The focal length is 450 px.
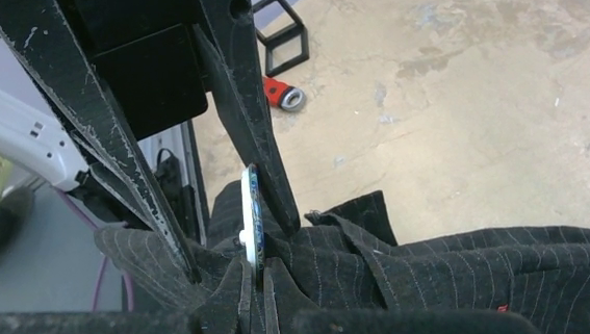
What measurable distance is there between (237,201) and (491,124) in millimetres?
283

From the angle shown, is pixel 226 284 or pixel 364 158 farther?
pixel 364 158

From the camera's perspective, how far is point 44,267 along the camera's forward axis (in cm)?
72.2

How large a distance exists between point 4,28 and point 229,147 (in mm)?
502

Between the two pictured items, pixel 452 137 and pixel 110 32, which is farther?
pixel 452 137

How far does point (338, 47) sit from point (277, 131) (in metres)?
0.143

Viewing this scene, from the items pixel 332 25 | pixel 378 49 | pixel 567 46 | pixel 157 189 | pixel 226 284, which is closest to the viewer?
pixel 226 284

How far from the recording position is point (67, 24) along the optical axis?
13.7cm

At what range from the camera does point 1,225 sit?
86.3cm

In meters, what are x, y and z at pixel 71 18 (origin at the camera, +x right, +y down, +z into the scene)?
(-0.076, -0.050, 0.146)

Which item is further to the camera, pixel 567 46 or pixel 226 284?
pixel 567 46

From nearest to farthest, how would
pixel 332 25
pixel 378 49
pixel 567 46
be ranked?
pixel 567 46, pixel 378 49, pixel 332 25

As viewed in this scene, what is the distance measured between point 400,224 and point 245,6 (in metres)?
0.316

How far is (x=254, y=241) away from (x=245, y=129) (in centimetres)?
4.3

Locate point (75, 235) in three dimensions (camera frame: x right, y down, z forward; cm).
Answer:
(-36.1, 11.3, 72.1)

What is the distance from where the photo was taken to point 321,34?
0.648m

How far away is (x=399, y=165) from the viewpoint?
0.463 metres

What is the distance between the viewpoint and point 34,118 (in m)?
0.467

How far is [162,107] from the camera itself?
19.2 centimetres

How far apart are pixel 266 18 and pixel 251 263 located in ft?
2.155

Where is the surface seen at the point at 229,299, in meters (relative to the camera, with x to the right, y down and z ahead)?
(-0.014, 0.029, 0.099)

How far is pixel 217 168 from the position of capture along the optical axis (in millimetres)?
621

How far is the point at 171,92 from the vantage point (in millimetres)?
188
